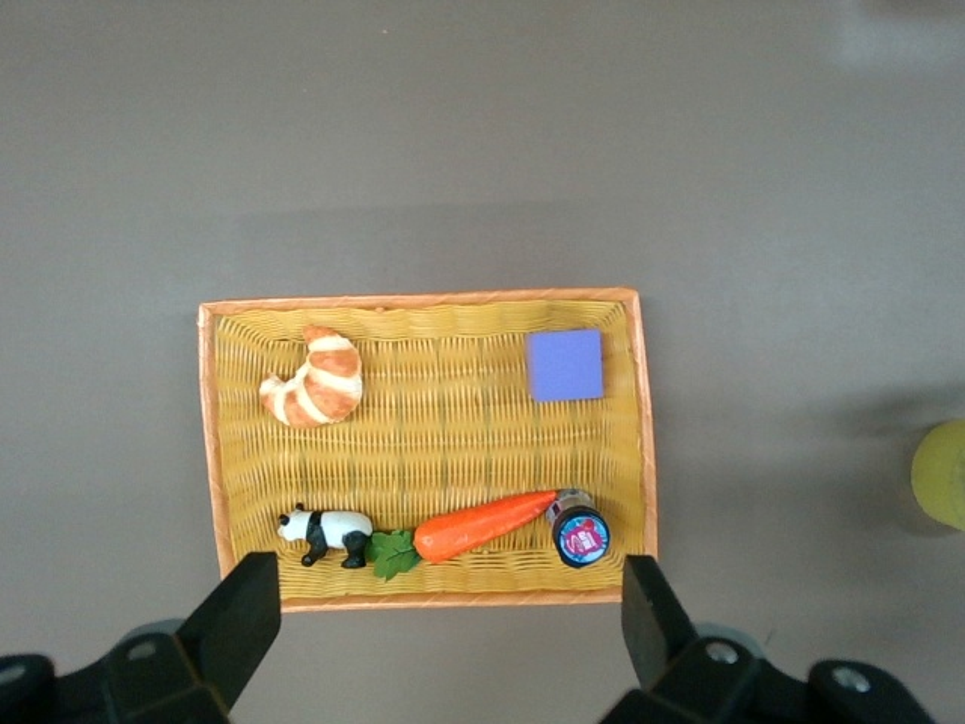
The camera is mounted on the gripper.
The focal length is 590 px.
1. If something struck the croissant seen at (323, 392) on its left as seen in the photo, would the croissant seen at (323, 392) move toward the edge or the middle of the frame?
the middle
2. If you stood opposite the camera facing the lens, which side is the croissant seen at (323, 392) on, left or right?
right
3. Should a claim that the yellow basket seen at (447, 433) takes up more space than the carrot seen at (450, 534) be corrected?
no
